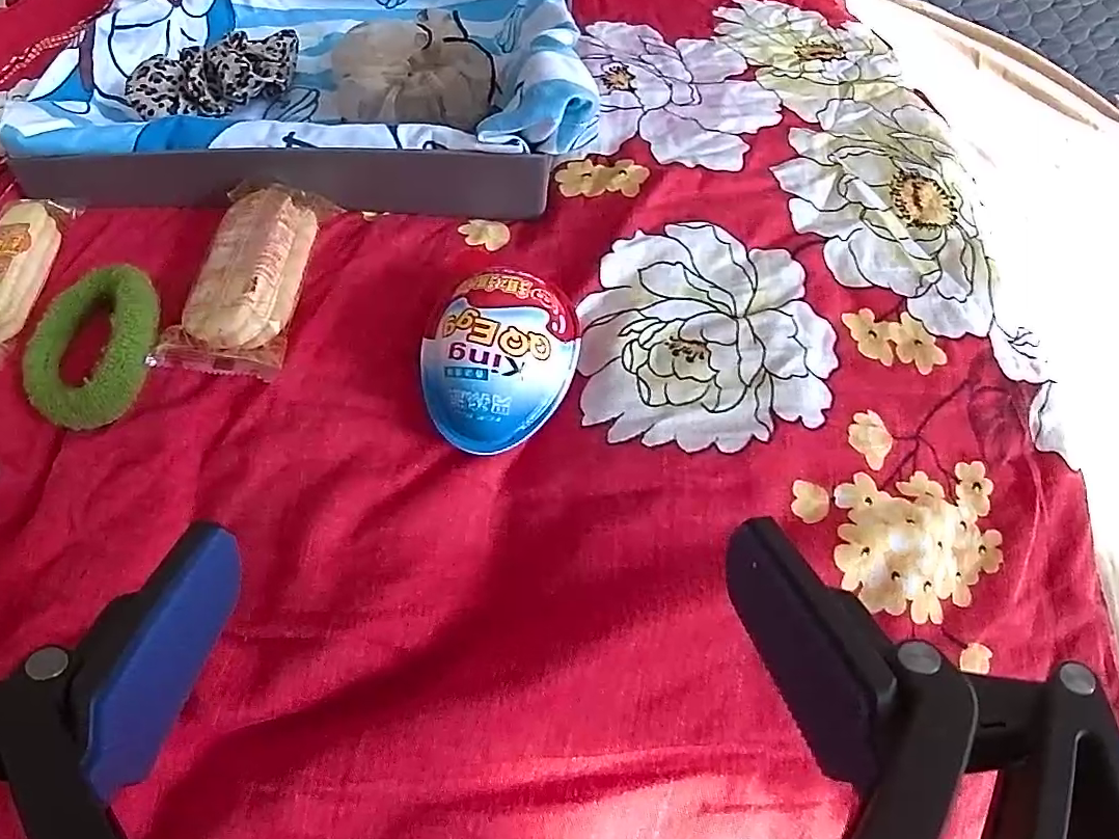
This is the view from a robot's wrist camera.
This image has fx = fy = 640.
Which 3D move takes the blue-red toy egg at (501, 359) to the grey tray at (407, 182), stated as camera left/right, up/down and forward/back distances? 4.0cm to the left / 7.6cm up / 6.9cm forward
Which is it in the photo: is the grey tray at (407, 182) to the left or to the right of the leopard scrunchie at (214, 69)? right
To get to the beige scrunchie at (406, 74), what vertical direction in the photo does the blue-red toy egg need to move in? up
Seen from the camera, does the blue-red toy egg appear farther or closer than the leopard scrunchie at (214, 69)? closer
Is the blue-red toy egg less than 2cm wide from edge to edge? no
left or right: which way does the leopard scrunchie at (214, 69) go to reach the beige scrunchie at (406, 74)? right
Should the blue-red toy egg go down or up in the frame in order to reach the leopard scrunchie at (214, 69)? up
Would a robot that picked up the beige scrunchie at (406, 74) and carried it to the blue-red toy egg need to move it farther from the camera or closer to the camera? closer
